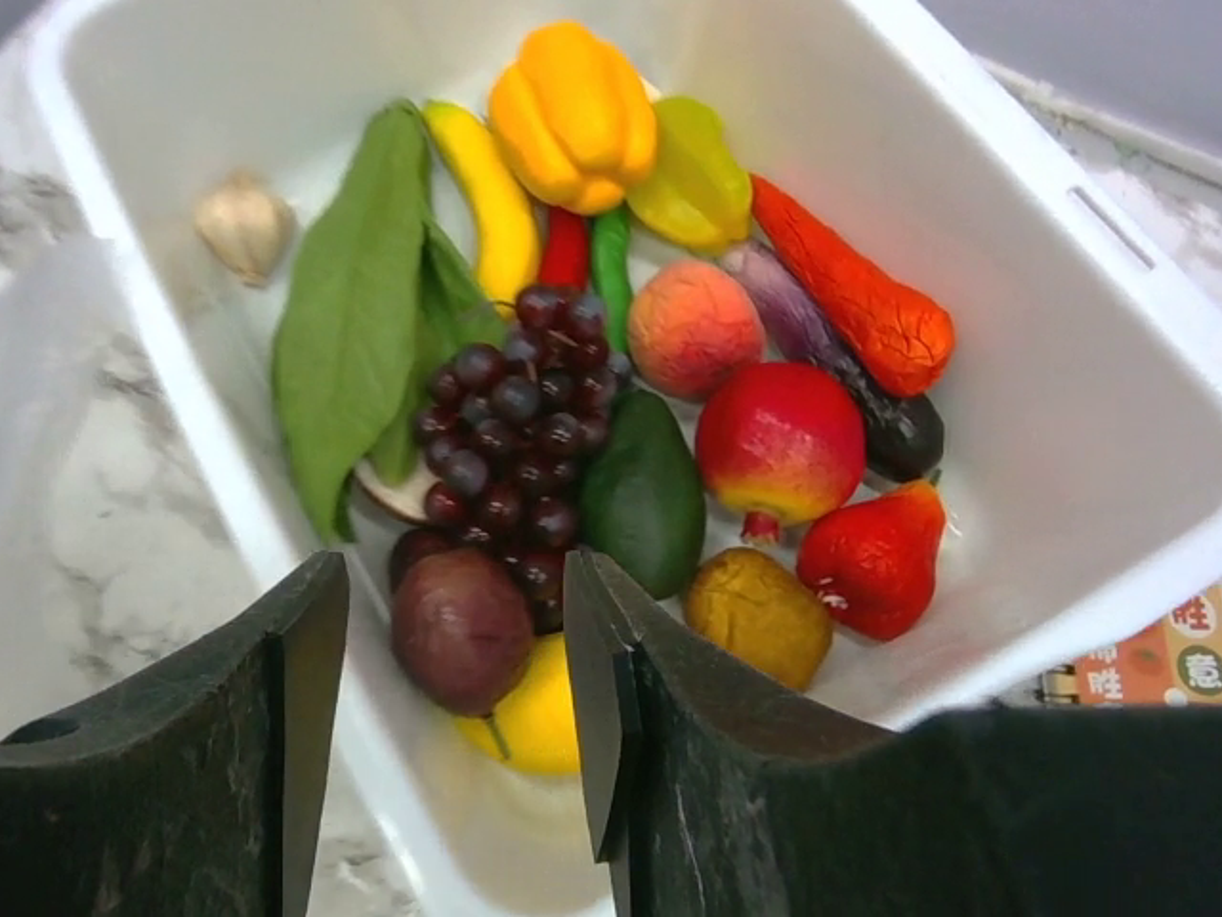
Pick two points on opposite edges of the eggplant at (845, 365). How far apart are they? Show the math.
Actual size ~ 14.3 cm
Edge pixels: (748, 240), (929, 472)
Size in the image = sqrt((929 - 748)**2 + (472 - 240)**2) = 294 px
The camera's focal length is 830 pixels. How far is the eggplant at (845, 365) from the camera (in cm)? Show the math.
Distance = focal length * actual size / size in the image = 830 * 14.3 / 294 = 40.4 cm
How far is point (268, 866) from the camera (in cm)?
9.4
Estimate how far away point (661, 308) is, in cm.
38.2
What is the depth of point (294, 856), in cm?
10.6
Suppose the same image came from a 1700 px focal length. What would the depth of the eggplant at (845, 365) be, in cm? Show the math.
Distance = focal length * actual size / size in the image = 1700 * 14.3 / 294 = 82.7 cm
